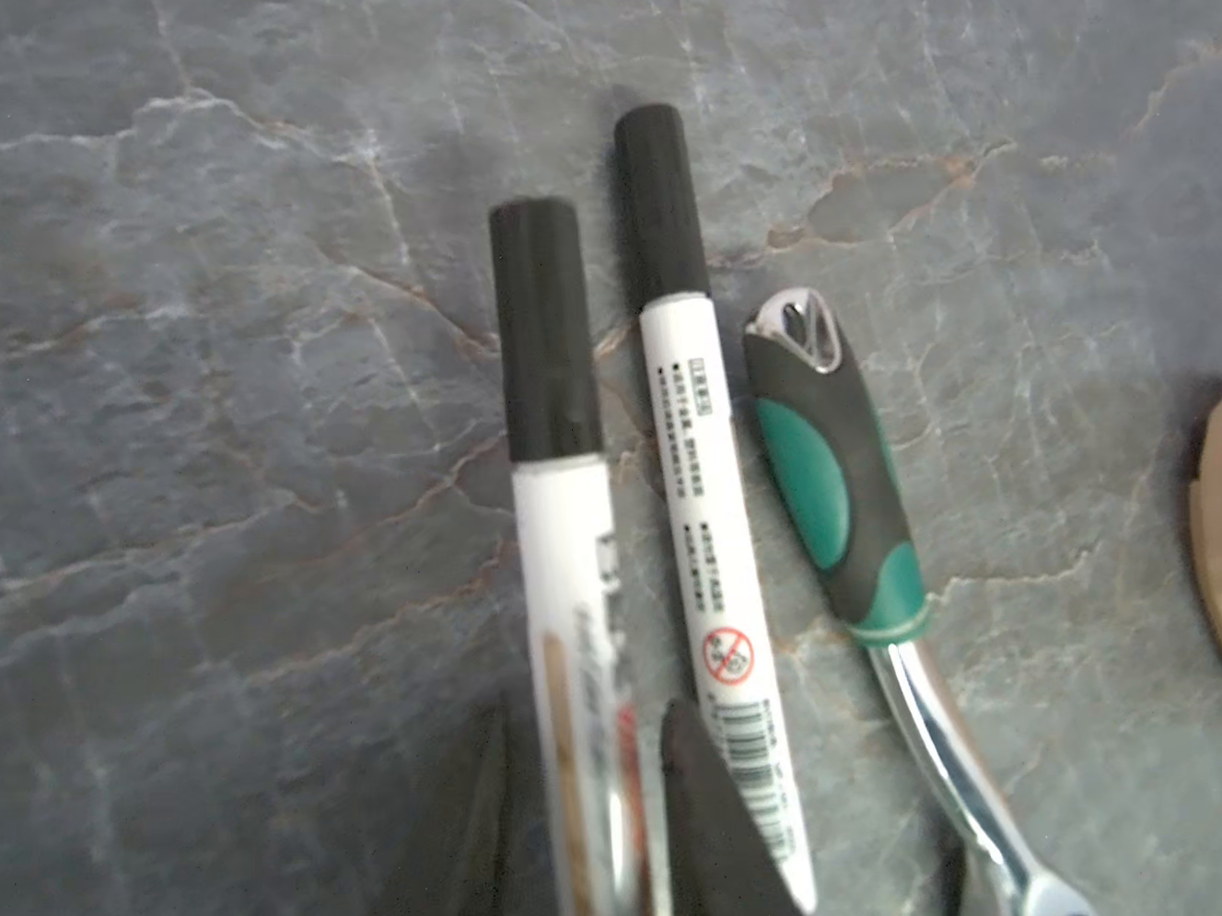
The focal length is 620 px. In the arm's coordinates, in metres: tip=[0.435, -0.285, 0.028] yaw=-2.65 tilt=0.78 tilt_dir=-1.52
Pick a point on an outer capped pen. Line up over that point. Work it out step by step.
Outer capped pen: pixel (557, 539)
Spot straight below the gripper: (566, 743)
Error right in the picture ~ -0.005 m
Error up in the picture ~ 0.028 m
Picture right, in the arm's axes = (cos(yaw), sin(yaw)) = (cos(-2.65), sin(-2.65)) = (-0.882, -0.472)
Picture up, in the arm's axes = (-sin(yaw), cos(yaw)) = (0.472, -0.882)
Move = error right * picture right + error up * picture up = -0.005 * (-0.882, -0.472) + 0.028 * (0.472, -0.882) = (0.018, -0.022) m
Target = tip + move = (0.435, -0.285) + (0.018, -0.022) = (0.453, -0.307) m
Distance to move = sqrt(0.018**2 + (-0.022)**2) = 0.028 m
Lined up before the move (within 0.02 m)? 0.028 >= 0.02, so no
